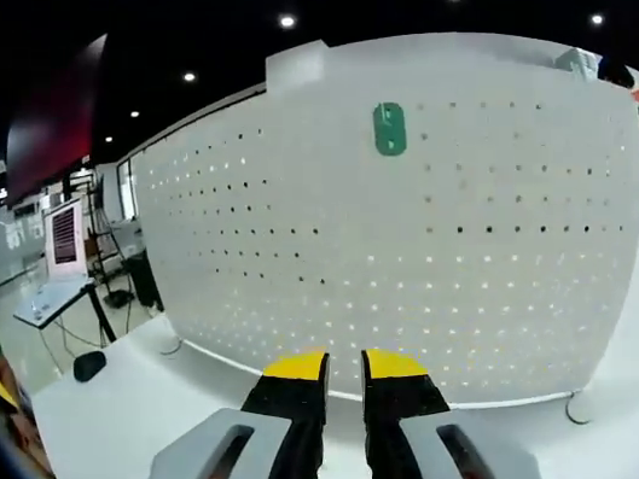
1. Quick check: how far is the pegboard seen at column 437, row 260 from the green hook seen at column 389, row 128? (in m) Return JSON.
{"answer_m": 0.118}
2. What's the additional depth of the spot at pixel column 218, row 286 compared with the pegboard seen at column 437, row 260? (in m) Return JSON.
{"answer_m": 0.131}
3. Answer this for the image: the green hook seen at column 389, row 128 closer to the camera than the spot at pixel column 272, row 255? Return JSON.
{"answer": true}
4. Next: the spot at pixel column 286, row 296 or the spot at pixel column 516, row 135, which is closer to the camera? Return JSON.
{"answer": "spot at pixel column 516, row 135"}
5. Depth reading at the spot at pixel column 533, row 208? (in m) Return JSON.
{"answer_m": 0.152}
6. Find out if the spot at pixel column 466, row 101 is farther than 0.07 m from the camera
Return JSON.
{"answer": true}
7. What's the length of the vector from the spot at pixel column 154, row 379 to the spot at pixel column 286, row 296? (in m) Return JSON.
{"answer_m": 0.323}
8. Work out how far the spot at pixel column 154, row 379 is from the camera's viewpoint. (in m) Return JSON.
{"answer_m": 0.330}
